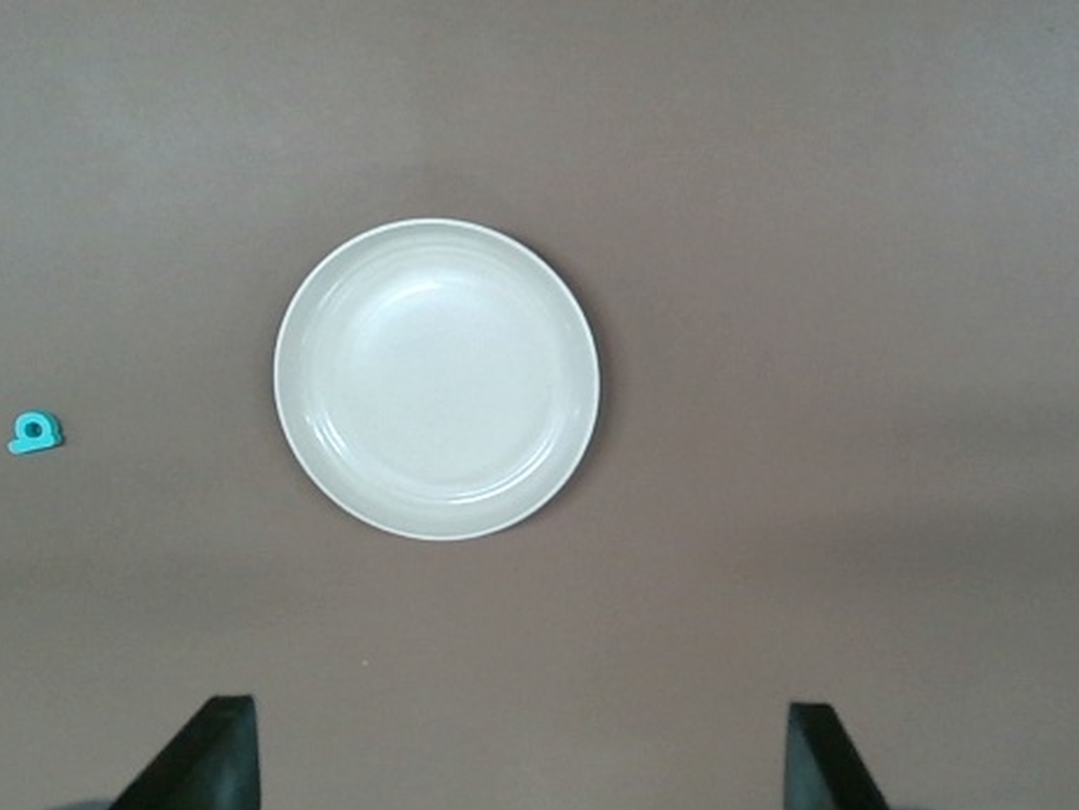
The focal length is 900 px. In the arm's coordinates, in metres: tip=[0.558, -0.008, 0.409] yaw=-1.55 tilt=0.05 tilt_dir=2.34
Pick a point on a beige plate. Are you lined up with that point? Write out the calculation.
Beige plate: pixel (438, 382)
Where the gripper would land: (590, 394)
Offset right in the image: about -0.096 m
Offset up in the image: about 0.006 m
Image right, in the arm's axes = (cos(yaw), sin(yaw)) = (cos(-1.55), sin(-1.55)) = (0.021, -1.000)
Image up, in the arm's axes = (-sin(yaw), cos(yaw)) = (1.000, 0.021)
Move = offset right * image right + offset up * image up = -0.096 * (0.021, -1.000) + 0.006 * (1.000, 0.021) = (0.004, 0.096) m
Target = tip + move = (0.558, -0.008) + (0.004, 0.096) = (0.562, 0.088) m
Length of the move = sqrt(0.004^2 + 0.096^2) = 0.096 m
Lined up (within 0.02 m)? 0.096 >= 0.02, so no
